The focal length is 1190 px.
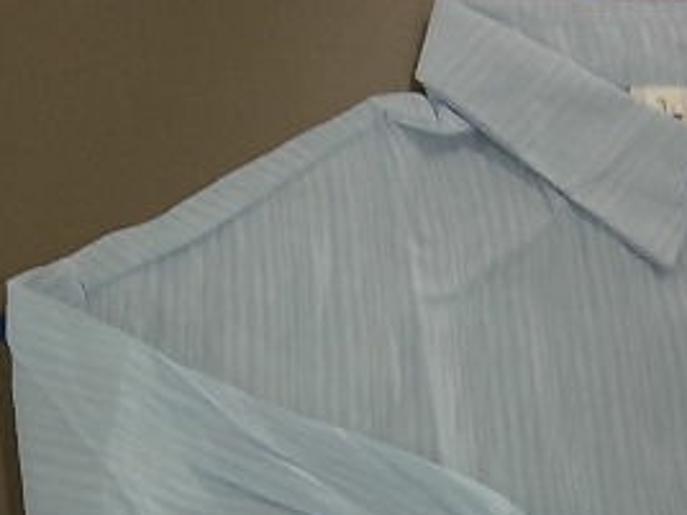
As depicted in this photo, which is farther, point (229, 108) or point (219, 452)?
point (229, 108)

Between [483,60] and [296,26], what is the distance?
7.6cm

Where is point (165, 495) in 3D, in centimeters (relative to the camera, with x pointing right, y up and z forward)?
(-6.1, -8.1, 39.9)

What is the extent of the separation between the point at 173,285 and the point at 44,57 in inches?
4.27

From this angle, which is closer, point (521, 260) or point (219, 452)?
point (219, 452)

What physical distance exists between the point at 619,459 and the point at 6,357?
22.2cm

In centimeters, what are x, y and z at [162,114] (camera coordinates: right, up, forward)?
(-7.0, 5.5, 46.5)

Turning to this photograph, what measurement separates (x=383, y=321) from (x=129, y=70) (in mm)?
141

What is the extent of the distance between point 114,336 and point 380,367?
0.096 metres

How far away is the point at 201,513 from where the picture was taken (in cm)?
39.9

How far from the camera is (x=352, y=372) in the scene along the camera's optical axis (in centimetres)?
42.7

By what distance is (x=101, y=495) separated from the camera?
1.298 ft

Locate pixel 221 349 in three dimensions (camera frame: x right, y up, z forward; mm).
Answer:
(-44, -33, 424)

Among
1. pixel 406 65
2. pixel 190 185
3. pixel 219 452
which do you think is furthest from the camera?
pixel 406 65

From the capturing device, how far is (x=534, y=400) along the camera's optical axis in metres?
0.434

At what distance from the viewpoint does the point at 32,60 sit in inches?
18.35

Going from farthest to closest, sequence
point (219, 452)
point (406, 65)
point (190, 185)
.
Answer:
point (406, 65), point (190, 185), point (219, 452)

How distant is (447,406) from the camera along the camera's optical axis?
0.427m

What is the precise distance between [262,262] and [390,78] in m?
0.097

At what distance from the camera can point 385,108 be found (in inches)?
18.83

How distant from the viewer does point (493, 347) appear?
441 millimetres

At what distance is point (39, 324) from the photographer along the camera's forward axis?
41.5 centimetres
